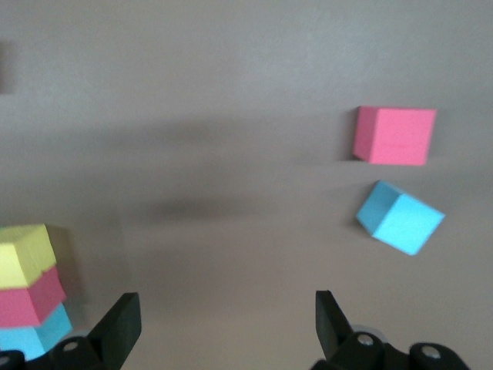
claw tip to the yellow block distance ... 14 inches
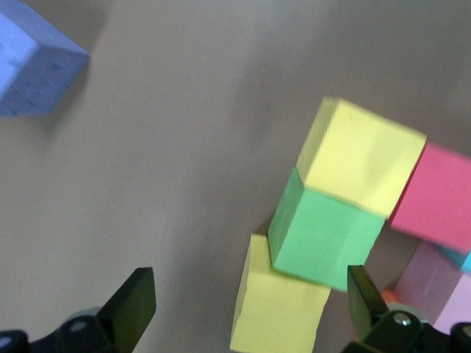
claw tip to the pale yellow block located at (358,157) distance ... 4 inches
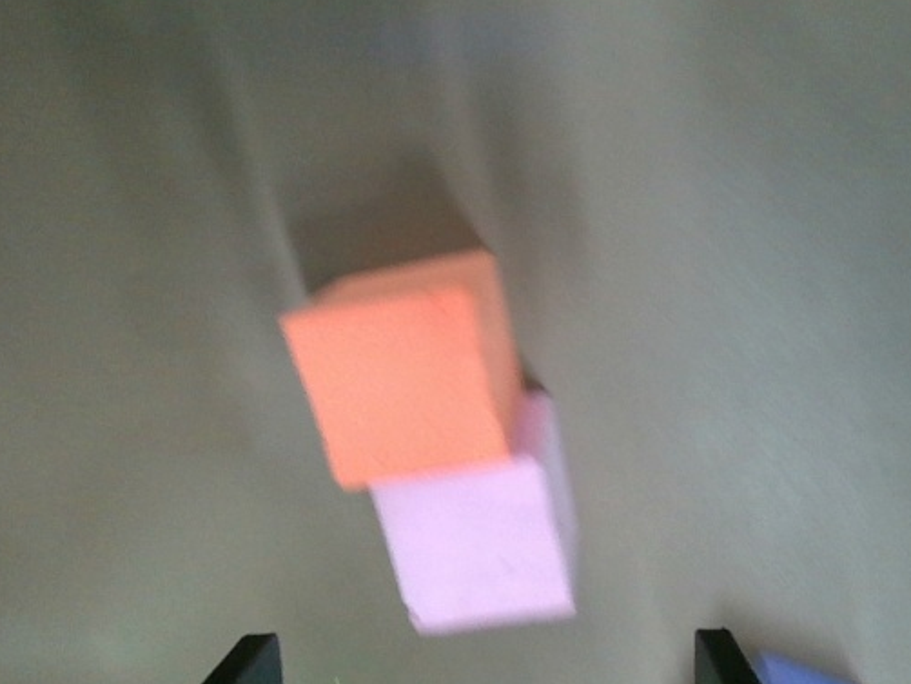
claw tip to the pink block located at (481,537) distance ... 3 inches
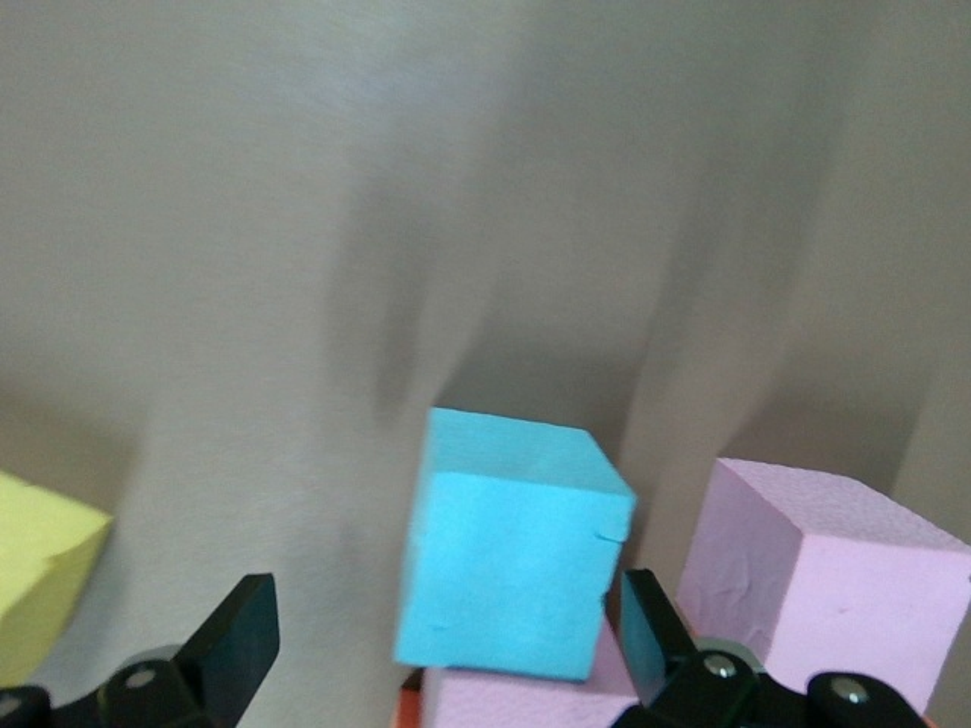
claw tip to the yellow block located at (52,534) distance ... 5 inches
